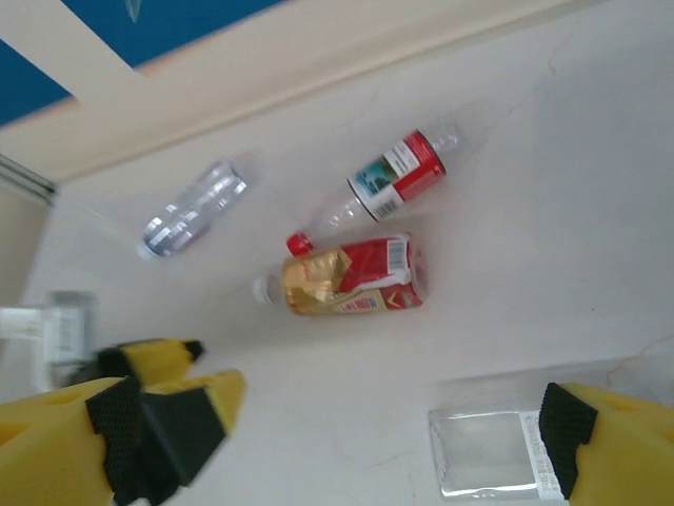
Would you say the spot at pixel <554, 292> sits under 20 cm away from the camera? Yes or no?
no
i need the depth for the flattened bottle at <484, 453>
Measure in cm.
approx. 34.9 cm
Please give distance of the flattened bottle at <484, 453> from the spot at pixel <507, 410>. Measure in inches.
approx. 1.6 in
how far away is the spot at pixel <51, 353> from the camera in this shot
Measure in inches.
approx. 9.4 in
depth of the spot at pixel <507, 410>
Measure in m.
approx. 0.355 m
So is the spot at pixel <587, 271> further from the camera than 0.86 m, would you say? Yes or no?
no
